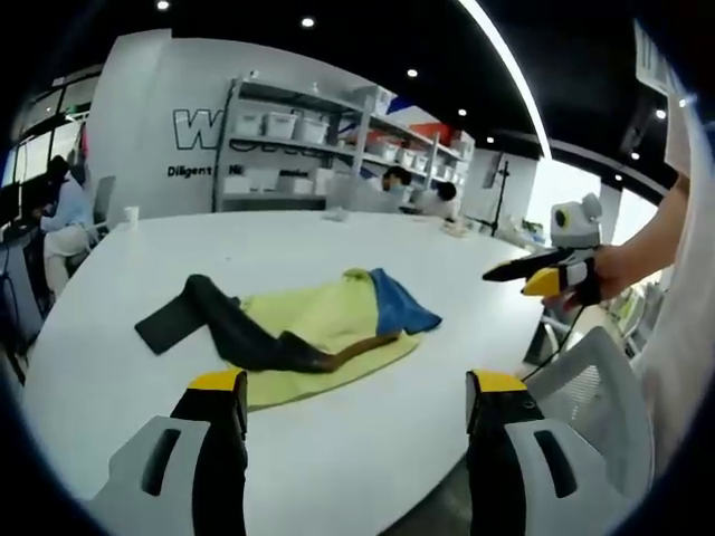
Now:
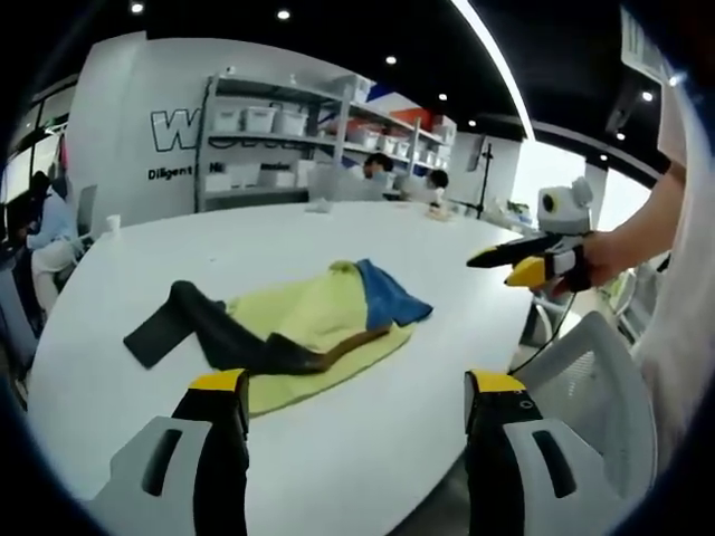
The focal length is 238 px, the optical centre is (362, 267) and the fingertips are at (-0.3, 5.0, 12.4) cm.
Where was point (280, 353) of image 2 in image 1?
[290, 351]
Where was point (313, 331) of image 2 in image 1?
[324, 332]
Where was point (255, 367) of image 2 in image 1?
[264, 363]
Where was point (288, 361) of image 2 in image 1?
[297, 359]
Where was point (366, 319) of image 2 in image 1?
[377, 325]
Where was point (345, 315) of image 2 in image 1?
[356, 321]
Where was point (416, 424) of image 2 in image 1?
[418, 428]
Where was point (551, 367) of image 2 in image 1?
[555, 380]
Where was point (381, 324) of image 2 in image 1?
[391, 330]
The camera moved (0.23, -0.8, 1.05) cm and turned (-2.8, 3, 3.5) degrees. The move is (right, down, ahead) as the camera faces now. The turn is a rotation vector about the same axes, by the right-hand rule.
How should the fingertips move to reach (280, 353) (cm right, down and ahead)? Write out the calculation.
Same point in image 1: (290, 351)
Lens distortion: small
Without the rotation = (290, 351) rotated by (2.8, -3, -3.5) degrees = (282, 344)
Parallax in y = 344 − 353 = -9 px, too small to triangulate
Estimated depth ≈ 26.6 cm
Right of the camera ≈ -10.0 cm
Down from the camera ≈ 10.6 cm
From the fingertips = (right, down, depth) − fingertips = (-10.0, 10.6, 26.6) − (-0.3, 5.0, 12.4) = (-9.7, 5.6, 14.2) cm
Between the fingers? no
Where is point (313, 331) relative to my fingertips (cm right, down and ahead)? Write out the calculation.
Same point in image 1: (324, 332)
Lens distortion: small
Without the rotation = (324, 332) rotated by (2.8, -3, -3.5) degrees = (315, 323)
Parallax in y = 323 − 331 = -8 px, too small to triangulate
Estimated depth ≈ 32.7 cm
Right of the camera ≈ -7.0 cm
Down from the camera ≈ 9.0 cm
From the fingertips = (right, down, depth) − fingertips = (-7.0, 9.0, 32.7) − (-0.3, 5.0, 12.4) = (-6.7, 4.0, 20.3) cm
Between the fingers? no
